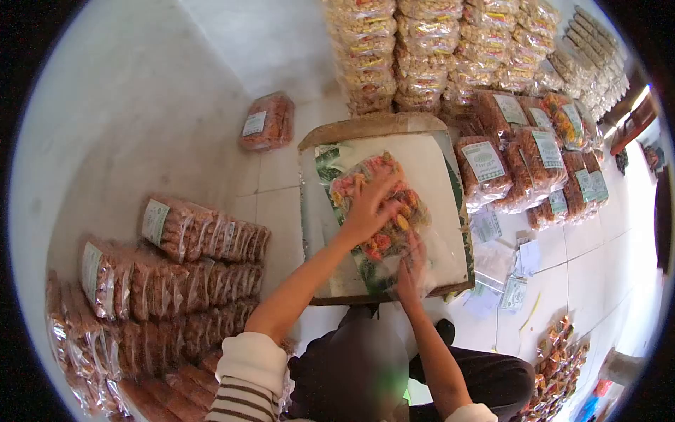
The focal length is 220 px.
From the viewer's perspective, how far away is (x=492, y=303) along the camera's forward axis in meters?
0.510

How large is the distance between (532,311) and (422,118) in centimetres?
74.6

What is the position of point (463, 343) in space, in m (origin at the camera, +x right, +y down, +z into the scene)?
(0.401, 0.418, 0.504)

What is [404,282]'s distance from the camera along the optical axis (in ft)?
1.259

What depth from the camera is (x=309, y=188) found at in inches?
20.57

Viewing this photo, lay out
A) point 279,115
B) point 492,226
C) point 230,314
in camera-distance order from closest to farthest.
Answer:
point 230,314 < point 492,226 < point 279,115

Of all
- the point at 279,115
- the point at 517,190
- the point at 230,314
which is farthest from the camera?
the point at 279,115

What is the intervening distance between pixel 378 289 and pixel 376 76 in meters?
0.534

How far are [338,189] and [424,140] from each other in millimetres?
251

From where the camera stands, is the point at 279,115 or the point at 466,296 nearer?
the point at 466,296

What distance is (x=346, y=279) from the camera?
0.465 metres

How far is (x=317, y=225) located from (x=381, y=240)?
6.09 inches

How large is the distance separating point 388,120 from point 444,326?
0.575 metres

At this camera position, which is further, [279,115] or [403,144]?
[279,115]

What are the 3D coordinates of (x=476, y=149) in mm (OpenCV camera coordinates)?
(350, -159, 450)

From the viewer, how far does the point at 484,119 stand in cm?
50.2

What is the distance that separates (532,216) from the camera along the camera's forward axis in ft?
1.750

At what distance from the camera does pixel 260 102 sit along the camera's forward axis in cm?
77.1

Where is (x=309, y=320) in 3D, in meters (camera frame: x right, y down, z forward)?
(-0.089, 0.342, 0.616)

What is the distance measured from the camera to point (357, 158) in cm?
52.2

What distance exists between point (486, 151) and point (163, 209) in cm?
78.2

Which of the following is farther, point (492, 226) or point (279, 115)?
point (279, 115)

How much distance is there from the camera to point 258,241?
2.146 feet
